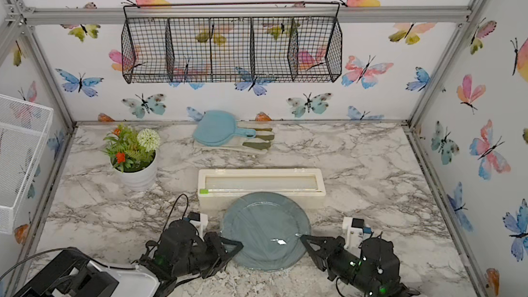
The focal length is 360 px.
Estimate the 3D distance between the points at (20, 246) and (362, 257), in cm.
88.1
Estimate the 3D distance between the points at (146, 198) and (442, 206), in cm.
86.1
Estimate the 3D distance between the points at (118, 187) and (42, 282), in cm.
60.0
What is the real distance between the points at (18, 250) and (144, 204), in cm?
35.8
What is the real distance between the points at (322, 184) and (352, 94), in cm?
37.1
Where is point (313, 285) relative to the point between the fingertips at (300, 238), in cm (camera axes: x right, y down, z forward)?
3.7, 12.2, 2.7
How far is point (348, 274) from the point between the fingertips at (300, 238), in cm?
14.4
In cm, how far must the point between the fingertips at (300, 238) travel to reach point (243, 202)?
17.1
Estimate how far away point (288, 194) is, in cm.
95.9
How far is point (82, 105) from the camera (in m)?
1.196
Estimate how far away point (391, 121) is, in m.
1.256
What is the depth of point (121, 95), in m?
1.193
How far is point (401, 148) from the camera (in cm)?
117.0
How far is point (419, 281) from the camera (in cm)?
89.0
